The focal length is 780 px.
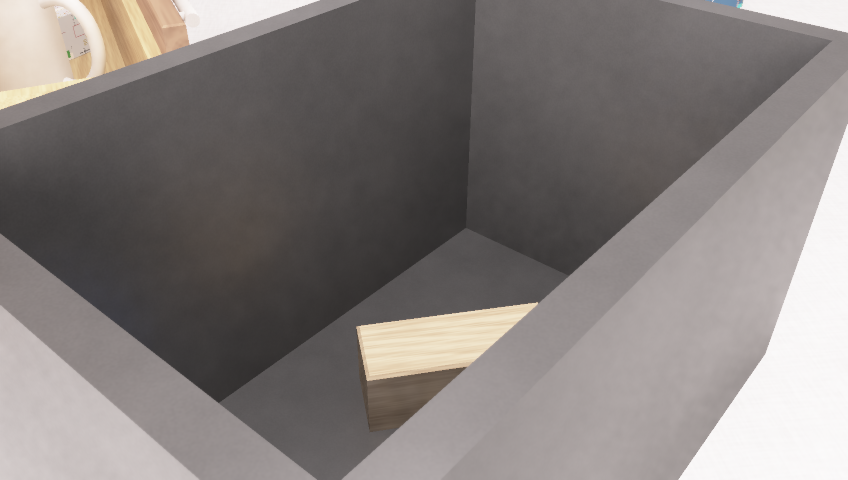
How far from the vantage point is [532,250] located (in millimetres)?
462

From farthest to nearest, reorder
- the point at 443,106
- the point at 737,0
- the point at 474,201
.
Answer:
the point at 737,0
the point at 474,201
the point at 443,106

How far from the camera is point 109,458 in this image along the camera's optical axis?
0.558 feet

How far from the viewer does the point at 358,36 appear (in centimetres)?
34.9

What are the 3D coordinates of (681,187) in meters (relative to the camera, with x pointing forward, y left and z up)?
(0.214, -0.071, 0.014)

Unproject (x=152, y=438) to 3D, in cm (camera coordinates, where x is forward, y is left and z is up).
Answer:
(14.2, 5.0, -3.6)

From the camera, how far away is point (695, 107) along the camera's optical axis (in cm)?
35.4

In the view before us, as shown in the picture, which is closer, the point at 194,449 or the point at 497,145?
the point at 194,449

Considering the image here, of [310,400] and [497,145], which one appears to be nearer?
[310,400]

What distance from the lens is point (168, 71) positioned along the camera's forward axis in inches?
11.00

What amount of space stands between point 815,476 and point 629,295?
22.4 cm

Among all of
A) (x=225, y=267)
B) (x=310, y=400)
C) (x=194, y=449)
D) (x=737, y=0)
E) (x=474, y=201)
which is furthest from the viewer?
(x=737, y=0)

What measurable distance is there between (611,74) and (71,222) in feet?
0.82

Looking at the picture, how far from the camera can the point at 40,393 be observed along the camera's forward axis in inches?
7.32

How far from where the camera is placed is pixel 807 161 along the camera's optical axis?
28.8 cm

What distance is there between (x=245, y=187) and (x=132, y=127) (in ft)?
0.21

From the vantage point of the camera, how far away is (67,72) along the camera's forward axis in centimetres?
57.4

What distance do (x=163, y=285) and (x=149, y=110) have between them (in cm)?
7.5

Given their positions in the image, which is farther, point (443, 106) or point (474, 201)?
point (474, 201)

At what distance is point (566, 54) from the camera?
386 mm

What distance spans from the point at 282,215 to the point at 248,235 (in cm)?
2.0

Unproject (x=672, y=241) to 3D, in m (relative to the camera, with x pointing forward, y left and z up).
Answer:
(0.193, -0.062, 0.000)
